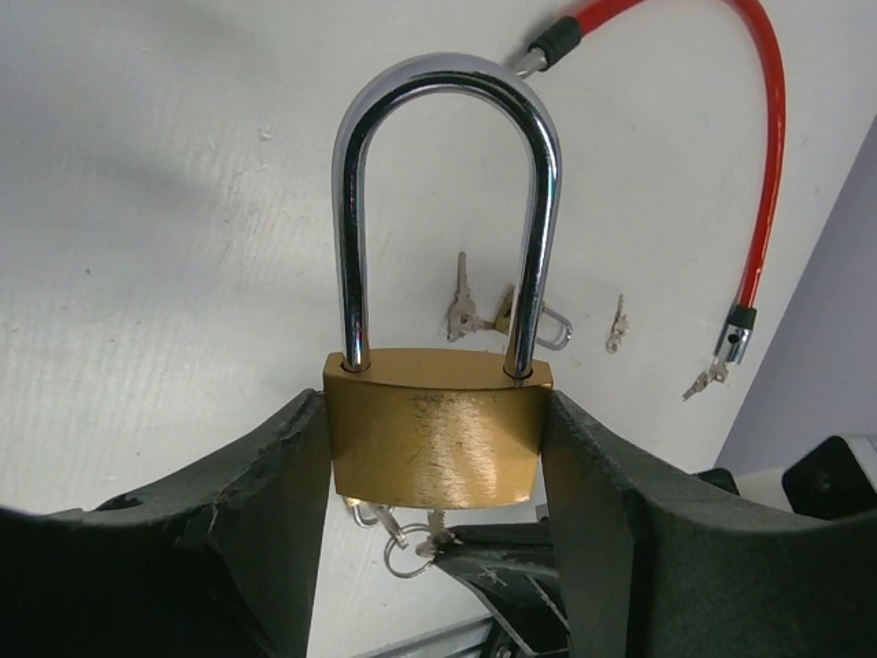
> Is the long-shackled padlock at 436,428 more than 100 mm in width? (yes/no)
no
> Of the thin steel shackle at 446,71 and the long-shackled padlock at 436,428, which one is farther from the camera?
long-shackled padlock
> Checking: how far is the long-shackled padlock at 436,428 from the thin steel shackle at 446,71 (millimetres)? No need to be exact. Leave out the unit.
80
